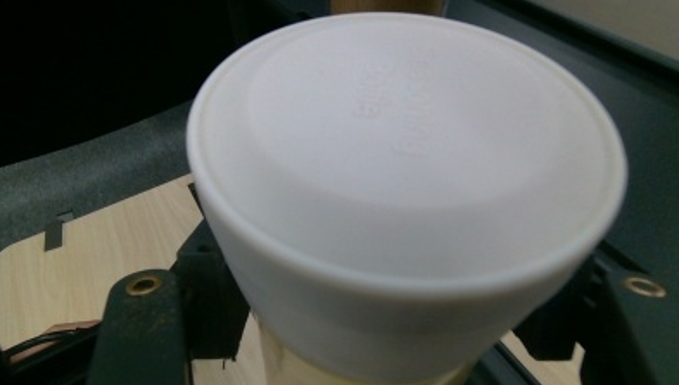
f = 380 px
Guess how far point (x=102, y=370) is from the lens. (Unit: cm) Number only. 5.0
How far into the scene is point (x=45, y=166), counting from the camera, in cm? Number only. 132.8
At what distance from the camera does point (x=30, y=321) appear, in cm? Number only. 39.8
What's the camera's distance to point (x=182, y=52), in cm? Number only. 124.3
